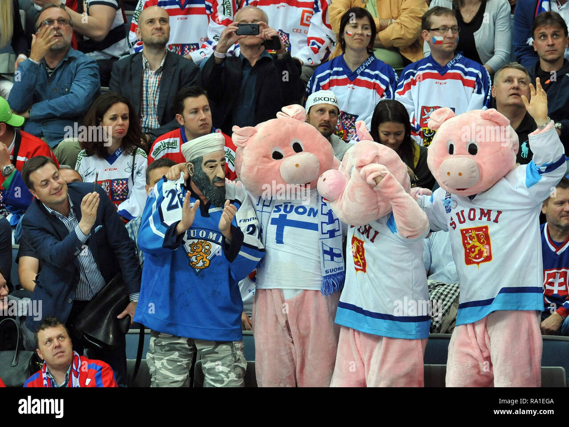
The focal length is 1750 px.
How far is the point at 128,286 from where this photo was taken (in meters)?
10.1

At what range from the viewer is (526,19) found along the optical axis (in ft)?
47.4

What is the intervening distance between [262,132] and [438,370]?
160 cm

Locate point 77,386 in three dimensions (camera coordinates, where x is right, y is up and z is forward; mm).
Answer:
(-1073, -896, 9071)

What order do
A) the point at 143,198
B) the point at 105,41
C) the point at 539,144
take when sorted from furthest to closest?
the point at 105,41 → the point at 143,198 → the point at 539,144

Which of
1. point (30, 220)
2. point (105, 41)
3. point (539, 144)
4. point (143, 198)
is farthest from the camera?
point (105, 41)

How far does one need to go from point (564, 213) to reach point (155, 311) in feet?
9.81

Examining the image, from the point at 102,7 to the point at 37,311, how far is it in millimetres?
6045

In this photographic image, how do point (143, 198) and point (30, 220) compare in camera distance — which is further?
point (143, 198)

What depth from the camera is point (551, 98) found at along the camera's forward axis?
13.1 m

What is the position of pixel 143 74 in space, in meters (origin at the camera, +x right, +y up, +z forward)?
(-1.12, 1.10, 13.82)

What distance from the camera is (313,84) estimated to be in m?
13.8

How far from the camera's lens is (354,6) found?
1405 cm

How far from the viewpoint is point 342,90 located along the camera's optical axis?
13500 mm

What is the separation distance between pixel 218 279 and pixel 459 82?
4.70 meters

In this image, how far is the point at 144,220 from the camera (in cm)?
941

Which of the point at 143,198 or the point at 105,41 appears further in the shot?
the point at 105,41

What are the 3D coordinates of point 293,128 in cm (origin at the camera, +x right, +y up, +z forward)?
(5, 45, 926)

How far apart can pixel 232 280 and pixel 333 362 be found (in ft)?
2.35

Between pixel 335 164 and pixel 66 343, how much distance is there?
174 centimetres

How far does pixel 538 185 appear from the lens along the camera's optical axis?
8.30 metres

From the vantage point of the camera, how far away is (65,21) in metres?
14.0

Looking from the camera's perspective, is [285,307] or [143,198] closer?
[285,307]
